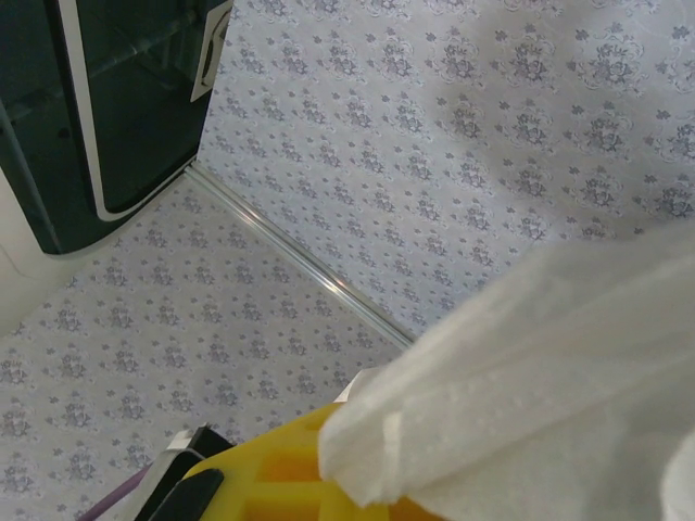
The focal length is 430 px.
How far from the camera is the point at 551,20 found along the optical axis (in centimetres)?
46.1

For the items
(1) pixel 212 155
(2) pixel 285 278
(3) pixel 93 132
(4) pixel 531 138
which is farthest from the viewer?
(3) pixel 93 132

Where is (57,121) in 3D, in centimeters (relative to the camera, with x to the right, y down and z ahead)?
(-170.2, -81.7, 244.7)

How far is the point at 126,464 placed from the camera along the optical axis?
0.74m

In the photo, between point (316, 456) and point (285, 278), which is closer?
point (316, 456)

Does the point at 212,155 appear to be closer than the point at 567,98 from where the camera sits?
No

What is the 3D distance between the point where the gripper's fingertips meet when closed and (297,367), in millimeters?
882

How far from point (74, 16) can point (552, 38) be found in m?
2.11

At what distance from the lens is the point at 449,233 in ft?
2.51

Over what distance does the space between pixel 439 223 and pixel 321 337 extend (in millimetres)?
410

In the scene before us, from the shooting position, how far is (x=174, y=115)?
136.30 inches

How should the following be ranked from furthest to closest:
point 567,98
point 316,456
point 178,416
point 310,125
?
point 178,416 → point 310,125 → point 567,98 → point 316,456

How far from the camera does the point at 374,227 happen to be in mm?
855

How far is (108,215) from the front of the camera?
331.9cm

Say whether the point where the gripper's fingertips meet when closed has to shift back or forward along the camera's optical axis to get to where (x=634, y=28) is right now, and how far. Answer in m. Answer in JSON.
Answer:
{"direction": "forward", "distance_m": 0.338}

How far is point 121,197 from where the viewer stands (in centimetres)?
333.1

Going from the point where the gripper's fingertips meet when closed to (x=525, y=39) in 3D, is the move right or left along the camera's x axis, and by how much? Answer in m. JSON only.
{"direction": "right", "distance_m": 0.203}

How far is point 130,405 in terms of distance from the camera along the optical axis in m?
0.78

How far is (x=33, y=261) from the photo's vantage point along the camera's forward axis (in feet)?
9.15

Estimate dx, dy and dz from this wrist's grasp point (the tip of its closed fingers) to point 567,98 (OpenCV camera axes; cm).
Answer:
(26.3, -23.3, 41.5)

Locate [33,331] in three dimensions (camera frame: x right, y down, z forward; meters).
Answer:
(-0.569, 0.127, 0.757)

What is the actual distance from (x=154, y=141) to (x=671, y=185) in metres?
3.56

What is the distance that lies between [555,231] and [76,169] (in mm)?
3143

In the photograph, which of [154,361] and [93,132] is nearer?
[154,361]

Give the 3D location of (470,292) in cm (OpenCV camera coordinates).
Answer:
(24.5, 6.3, 85.3)

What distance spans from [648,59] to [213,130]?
74.5 cm

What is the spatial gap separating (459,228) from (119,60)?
9.120ft
